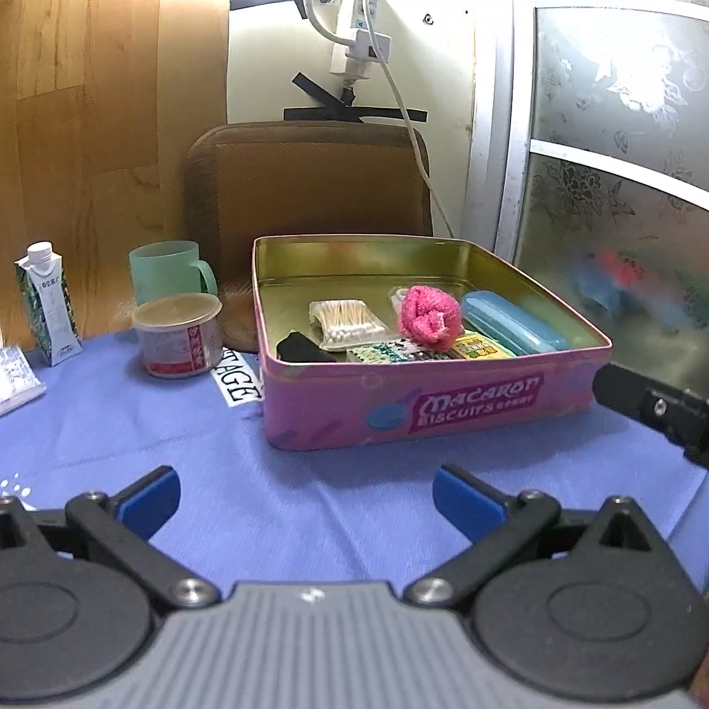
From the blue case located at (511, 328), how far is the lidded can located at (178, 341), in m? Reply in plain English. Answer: They're about 0.324 m apart.
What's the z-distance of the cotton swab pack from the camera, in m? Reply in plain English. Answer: The camera is 0.383 m from the cotton swab pack.
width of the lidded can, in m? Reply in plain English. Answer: 0.075 m
